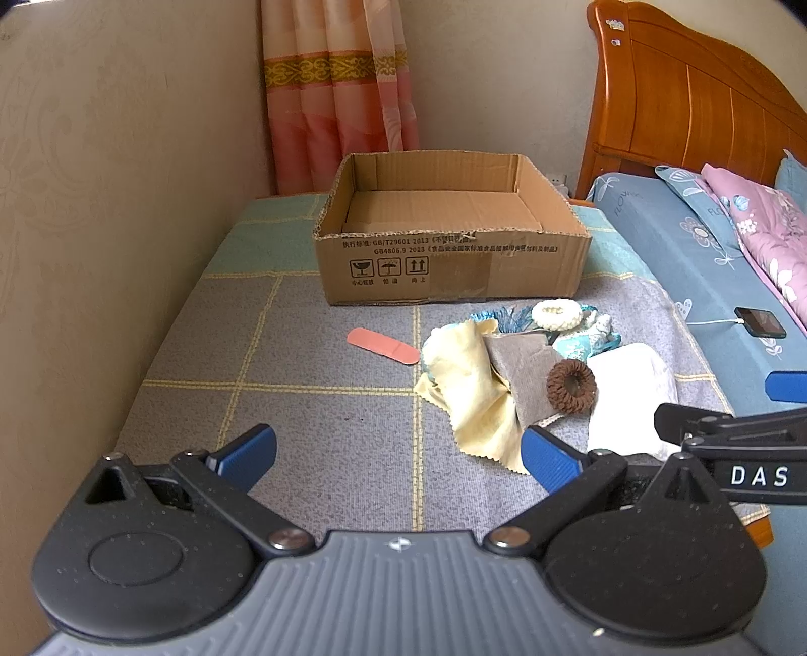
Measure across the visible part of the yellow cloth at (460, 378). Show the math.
Physical span ≈ 9.1 cm
Edges: (449, 325), (477, 455)
Apparent span = √((477 − 449)² + (455 − 325)²) = 133 px
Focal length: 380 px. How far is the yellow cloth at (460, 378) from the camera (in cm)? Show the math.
Distance = focal length × physical span / apparent span = 380 × 9.1 / 133 = 26.0 cm
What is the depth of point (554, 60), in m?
0.87
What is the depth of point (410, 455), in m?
0.25
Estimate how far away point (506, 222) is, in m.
0.44
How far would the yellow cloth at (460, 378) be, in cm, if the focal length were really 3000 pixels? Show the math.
Distance = focal length × physical span / apparent span = 3000 × 9.1 / 133 = 205.3 cm
